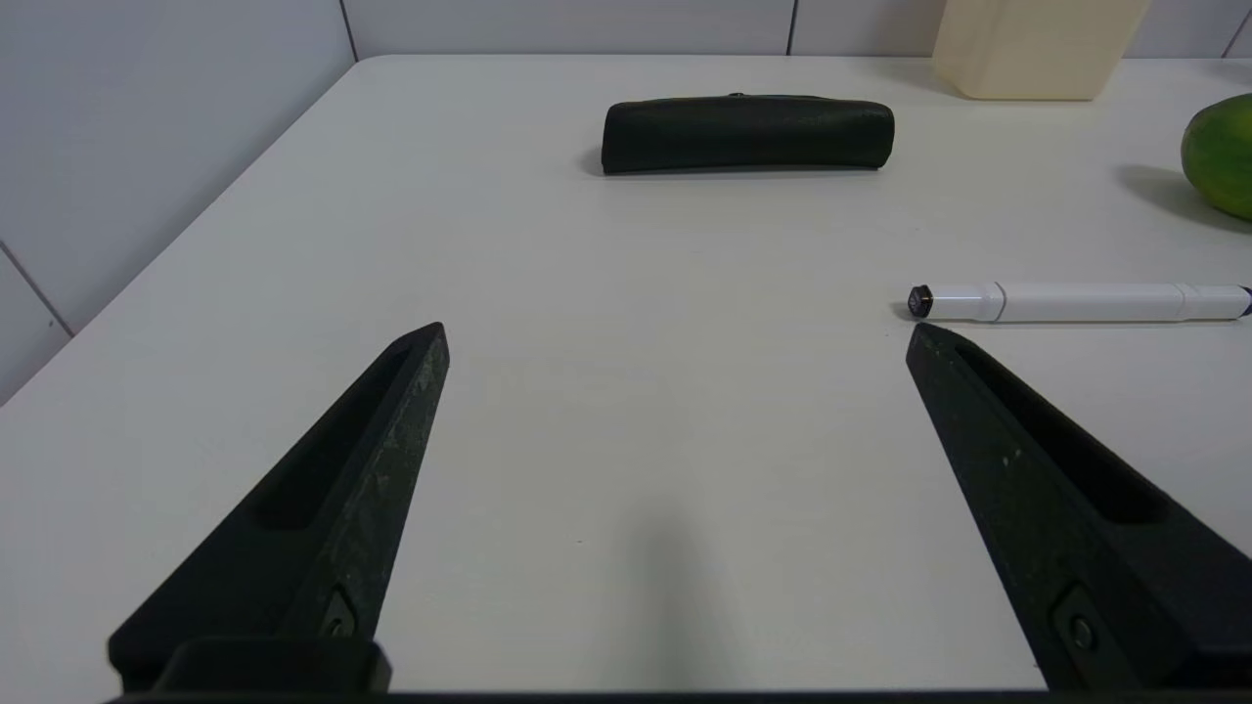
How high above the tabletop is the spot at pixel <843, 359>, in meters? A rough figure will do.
0.00 metres
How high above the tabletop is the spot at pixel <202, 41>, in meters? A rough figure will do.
0.07 metres
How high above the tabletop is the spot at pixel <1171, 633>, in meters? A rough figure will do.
0.11 metres
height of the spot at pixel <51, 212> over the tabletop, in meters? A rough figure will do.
0.04 metres
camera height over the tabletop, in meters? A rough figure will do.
0.17 metres
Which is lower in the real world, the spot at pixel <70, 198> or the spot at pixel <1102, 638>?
The spot at pixel <70, 198>
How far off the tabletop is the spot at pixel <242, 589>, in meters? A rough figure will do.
0.11 metres
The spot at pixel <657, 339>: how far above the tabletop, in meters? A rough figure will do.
0.00 metres
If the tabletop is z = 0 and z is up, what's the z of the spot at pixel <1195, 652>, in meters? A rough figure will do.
0.11 metres
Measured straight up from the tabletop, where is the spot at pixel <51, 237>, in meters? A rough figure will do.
0.03 metres
